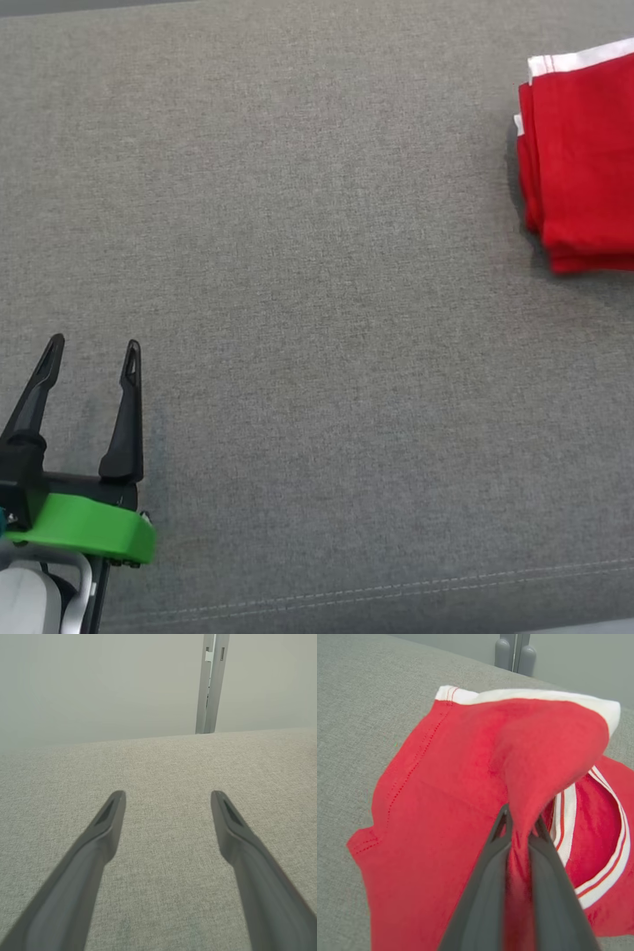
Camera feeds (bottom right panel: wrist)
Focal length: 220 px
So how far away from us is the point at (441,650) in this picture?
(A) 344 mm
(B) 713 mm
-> (A)
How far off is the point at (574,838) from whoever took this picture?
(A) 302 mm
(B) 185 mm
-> (B)
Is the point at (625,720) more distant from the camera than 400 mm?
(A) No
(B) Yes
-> (A)
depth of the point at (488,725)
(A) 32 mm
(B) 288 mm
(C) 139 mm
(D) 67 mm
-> (C)
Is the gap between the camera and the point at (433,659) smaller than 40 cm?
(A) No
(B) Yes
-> (B)
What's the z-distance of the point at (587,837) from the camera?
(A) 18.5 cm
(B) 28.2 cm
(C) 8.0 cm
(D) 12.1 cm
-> (A)
